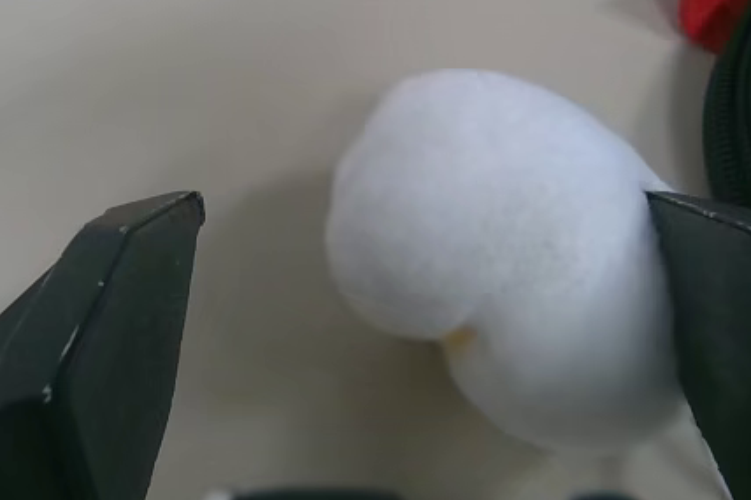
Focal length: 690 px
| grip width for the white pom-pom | 53 millimetres |
